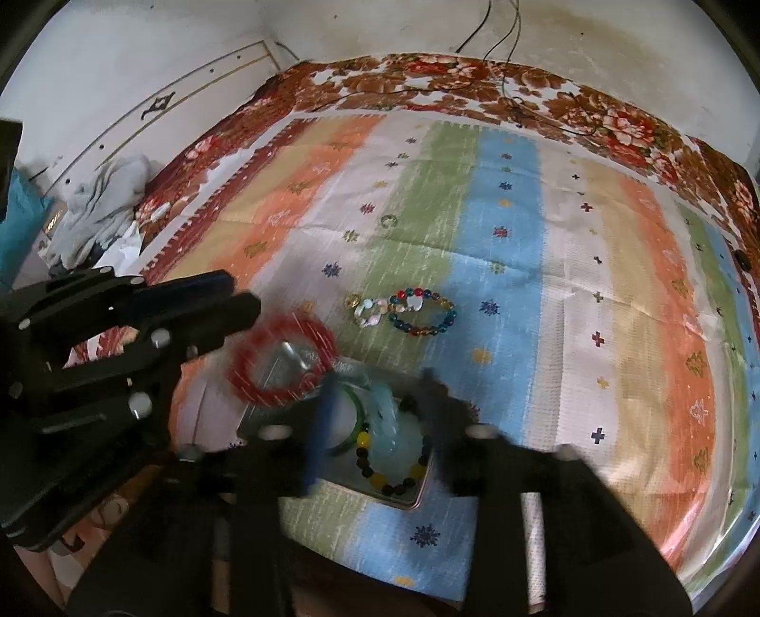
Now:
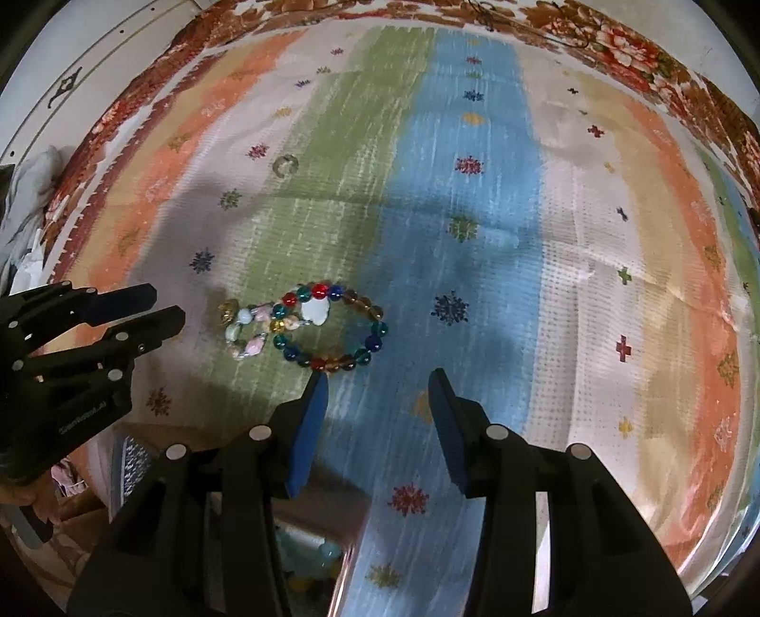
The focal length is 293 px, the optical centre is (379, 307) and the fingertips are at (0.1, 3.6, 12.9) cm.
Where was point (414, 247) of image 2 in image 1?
[470, 275]
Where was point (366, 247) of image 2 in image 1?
[443, 273]
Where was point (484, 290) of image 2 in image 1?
[509, 299]
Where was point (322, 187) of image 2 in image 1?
[414, 237]
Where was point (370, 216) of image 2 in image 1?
[445, 257]
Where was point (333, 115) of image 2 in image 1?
[417, 192]
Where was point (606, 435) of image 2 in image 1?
[589, 382]
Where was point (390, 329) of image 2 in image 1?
[457, 315]
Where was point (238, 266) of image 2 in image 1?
[361, 276]
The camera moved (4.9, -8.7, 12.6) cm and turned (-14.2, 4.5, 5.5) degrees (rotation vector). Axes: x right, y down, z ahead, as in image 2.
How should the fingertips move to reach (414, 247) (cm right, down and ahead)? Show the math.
In image 1: (470, 275)
Lens distortion: small
Corrected for the turn = (470, 275) rotated by (14.2, -4.5, -5.5) degrees = (443, 191)
Shift in y = 191 - 247 = -56 px
Pixels from centre = 191 - 307 = -116 px
Depth = (focal length * move down - pixels from centre * move ahead) / shift = (293 * (-8.7) - (-116) * 12.6) / (-56) = (-2549.1 - (-1461.6)) / (-56) = -1087.5 / (-56) = 19.4 cm
Right of the camera = (x - centre x) * depth / focal length = (414 - 379) * 19.4 / 293 = 2.3 cm
Down from the camera = (y - centre y) * depth / focal length = (247 - 307) * 19.4 / 293 = -4.0 cm
Offset = (right, down, depth) - fingertips = (2.3, -4.0, 19.4) - (0.1, 3.6, 12.9) = (2.2, -7.6, 6.5) cm
Is that point where the fingertips would close? no
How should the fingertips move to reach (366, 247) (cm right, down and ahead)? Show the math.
In image 1: (443, 273)
Lens distortion: small
Corrected for the turn = (443, 273) rotated by (14.2, -4.5, -5.5) degrees = (415, 191)
Shift in y = 191 - 247 = -56 px
Pixels from centre = 191 - 307 = -116 px
Depth = (focal length * move down - pixels from centre * move ahead) / shift = (293 * (-8.7) - (-116) * 12.6) / (-56) = (-2549.1 - (-1461.6)) / (-56) = -1087.5 / (-56) = 19.4 cm
Right of the camera = (x - centre x) * depth / focal length = (366 - 379) * 19.4 / 293 = -0.9 cm
Down from the camera = (y - centre y) * depth / focal length = (247 - 307) * 19.4 / 293 = -4.0 cm
Offset = (right, down, depth) - fingertips = (-0.9, -4.0, 19.4) - (0.1, 3.6, 12.9) = (-1.0, -7.6, 6.5) cm
Is that point where the fingertips would close? no
